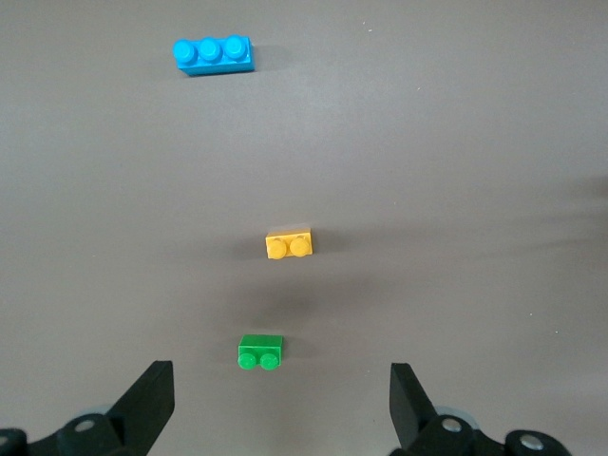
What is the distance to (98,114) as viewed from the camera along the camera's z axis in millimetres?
512

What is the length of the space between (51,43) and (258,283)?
0.435m

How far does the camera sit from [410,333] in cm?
57.8

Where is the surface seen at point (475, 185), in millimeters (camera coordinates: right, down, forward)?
(244, -67, 531)

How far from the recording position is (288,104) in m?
0.510

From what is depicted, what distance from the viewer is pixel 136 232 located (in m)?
0.547

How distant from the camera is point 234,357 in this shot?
58.8 centimetres

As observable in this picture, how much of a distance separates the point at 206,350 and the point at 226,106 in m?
0.373

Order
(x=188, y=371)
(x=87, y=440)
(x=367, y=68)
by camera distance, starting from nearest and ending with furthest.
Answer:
(x=87, y=440) < (x=367, y=68) < (x=188, y=371)

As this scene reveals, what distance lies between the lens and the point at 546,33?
0.491m

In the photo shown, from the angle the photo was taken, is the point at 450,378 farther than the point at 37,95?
Yes

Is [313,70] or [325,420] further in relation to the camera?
[325,420]

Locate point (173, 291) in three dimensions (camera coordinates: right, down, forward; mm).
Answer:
(-206, 91, 565)

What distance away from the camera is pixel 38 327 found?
0.578 meters

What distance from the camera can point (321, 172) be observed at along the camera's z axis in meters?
0.529

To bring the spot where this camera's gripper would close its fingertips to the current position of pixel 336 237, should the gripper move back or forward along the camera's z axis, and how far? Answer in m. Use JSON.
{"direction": "forward", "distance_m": 0.383}

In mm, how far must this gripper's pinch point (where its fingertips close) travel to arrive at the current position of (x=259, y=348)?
401

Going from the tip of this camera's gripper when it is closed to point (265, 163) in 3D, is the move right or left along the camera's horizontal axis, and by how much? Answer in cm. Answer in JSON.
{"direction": "left", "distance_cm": 4.9}

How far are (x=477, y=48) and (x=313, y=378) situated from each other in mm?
543

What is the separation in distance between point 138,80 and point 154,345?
39.8 centimetres

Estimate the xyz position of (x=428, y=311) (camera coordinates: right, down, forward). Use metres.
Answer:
(0.189, 0.123, 0.570)

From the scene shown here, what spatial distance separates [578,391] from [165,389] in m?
0.705

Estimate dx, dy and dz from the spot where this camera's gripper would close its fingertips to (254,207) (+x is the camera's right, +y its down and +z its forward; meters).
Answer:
(-0.067, -0.098, 0.375)

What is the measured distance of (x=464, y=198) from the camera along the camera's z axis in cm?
53.5

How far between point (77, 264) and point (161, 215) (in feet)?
0.507

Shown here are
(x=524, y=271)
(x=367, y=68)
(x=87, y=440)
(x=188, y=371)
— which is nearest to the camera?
(x=87, y=440)

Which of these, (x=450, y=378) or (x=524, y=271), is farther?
(x=450, y=378)
